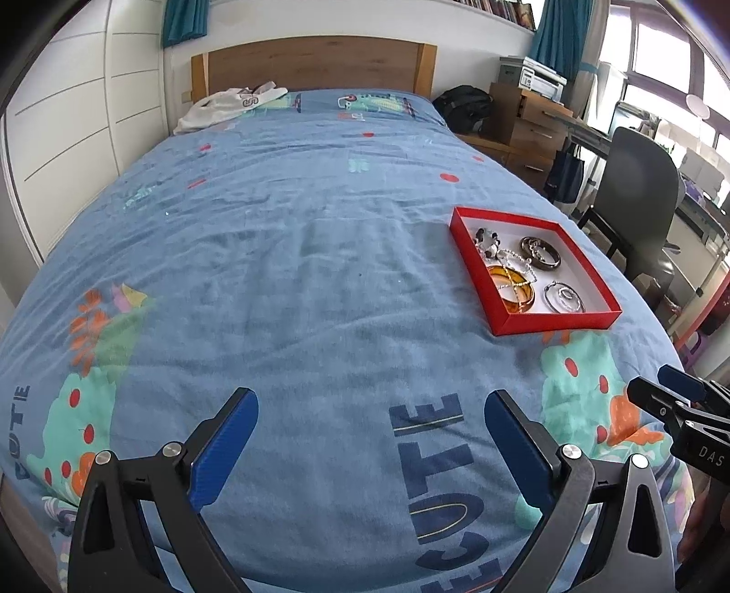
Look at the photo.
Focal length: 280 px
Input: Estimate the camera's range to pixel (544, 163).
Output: About 147.2 cm.
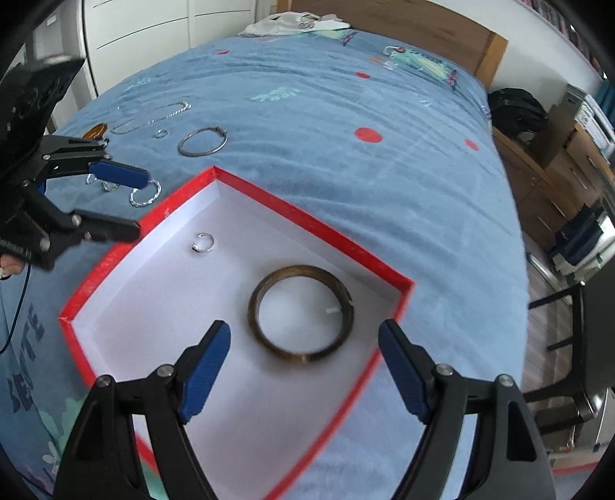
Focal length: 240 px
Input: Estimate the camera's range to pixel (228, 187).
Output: About 20.9 cm.
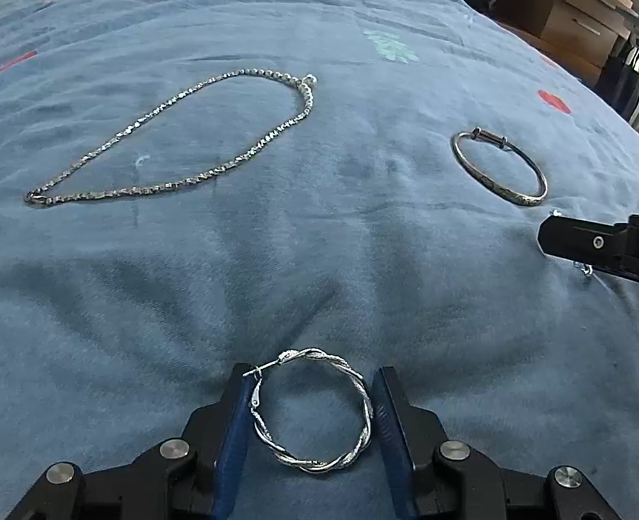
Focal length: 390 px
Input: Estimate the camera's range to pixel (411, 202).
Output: About 17.1 cm.
